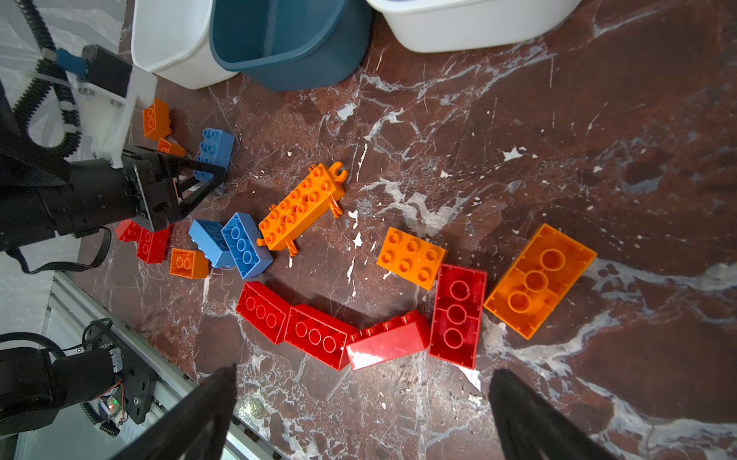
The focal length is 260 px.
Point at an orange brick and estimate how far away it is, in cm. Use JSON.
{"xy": [290, 217], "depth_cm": 26.2}
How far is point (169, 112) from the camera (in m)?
0.406
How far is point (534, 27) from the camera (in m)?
0.180
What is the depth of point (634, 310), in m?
0.162
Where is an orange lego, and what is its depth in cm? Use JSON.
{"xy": [554, 259], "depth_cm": 16.6}
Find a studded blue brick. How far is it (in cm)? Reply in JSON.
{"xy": [252, 256], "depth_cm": 27.9}
